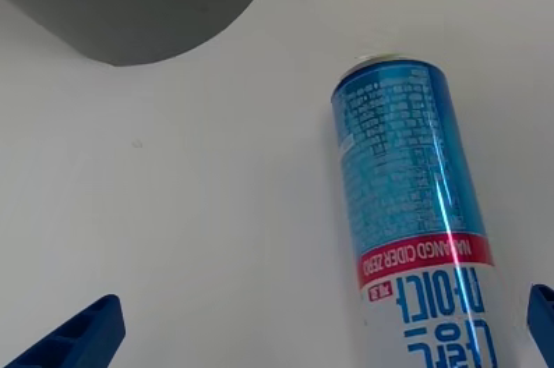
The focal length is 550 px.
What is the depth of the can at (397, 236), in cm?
21.2
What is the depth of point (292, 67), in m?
0.300
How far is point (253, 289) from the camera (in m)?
0.250
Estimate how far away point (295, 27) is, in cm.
31.2
